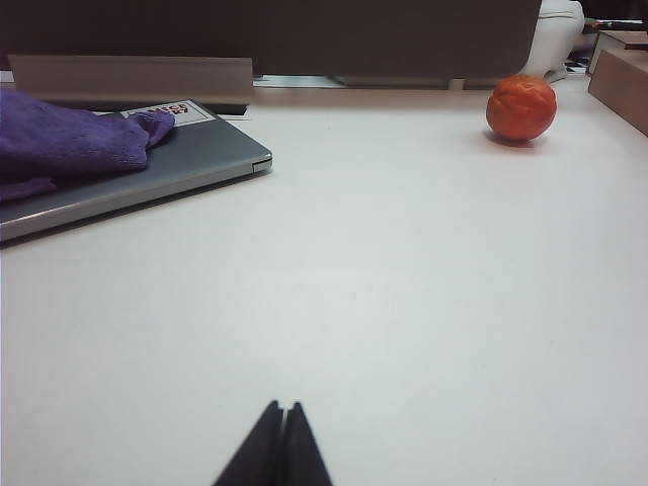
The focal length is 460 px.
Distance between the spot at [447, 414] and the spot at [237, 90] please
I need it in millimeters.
roughly 596 mm
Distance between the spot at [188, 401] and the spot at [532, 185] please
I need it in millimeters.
roughly 383 mm
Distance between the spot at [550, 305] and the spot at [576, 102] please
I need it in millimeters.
roughly 500 mm
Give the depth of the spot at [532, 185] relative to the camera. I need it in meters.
Around 0.469 m.
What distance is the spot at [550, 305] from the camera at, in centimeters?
32.0 cm from the camera.
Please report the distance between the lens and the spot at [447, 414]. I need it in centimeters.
Somewhere near 24.7 cm.
